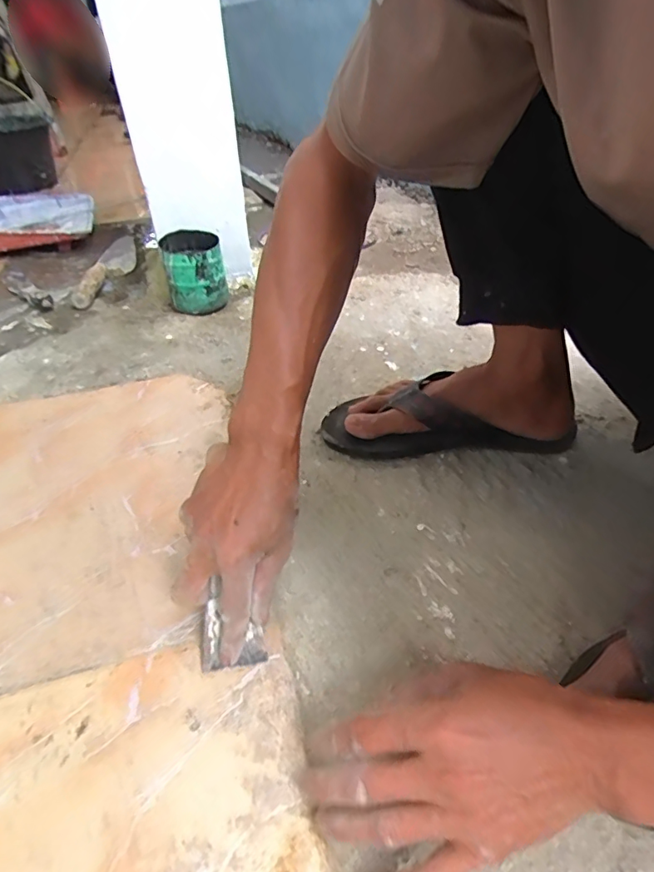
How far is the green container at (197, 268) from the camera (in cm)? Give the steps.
Edge pixels: (186, 230), (203, 315)
True span ≈ 14.8 cm
Apparent span = √((203 − 186)² + (315 − 230)²) = 87 px
Focal length ≈ 490 px
Depth = focal length × true span ÷ apparent span = 490 × 14.8 ÷ 87 = 83.4 cm
